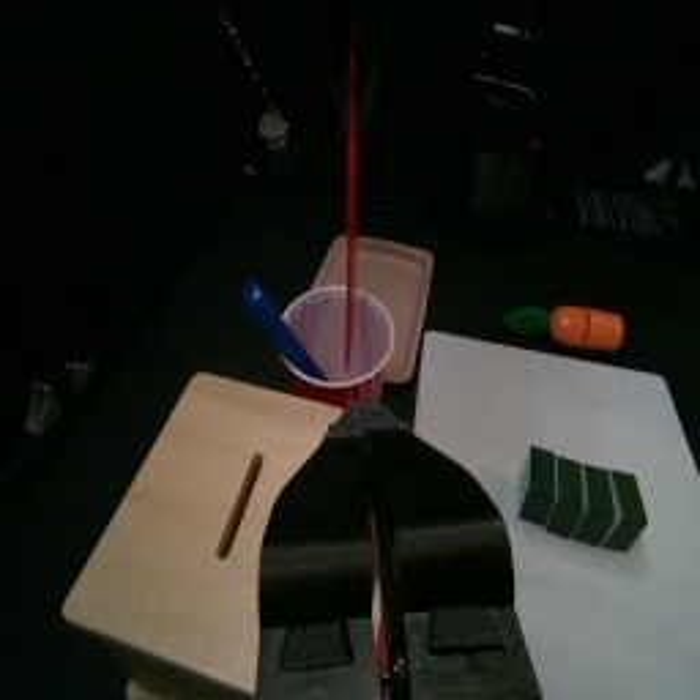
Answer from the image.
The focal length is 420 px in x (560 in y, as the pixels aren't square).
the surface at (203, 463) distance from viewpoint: 10.4 inches.
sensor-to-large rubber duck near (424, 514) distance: Can't see any large rubber duck.
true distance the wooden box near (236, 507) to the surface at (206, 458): 1.5 inches.
